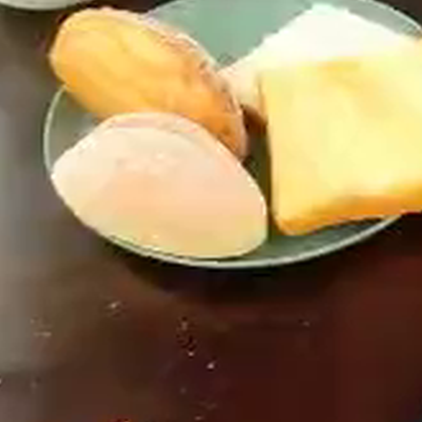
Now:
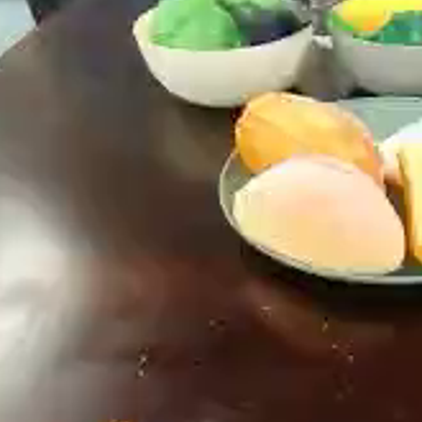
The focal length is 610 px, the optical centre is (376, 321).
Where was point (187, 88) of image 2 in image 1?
out of view
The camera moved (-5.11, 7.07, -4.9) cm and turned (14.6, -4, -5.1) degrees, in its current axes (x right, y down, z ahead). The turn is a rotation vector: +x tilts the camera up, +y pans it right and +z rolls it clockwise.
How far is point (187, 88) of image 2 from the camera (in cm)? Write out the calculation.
In image 1: out of view, so can't triangulate
Estimated depth ≈ 54.5 cm
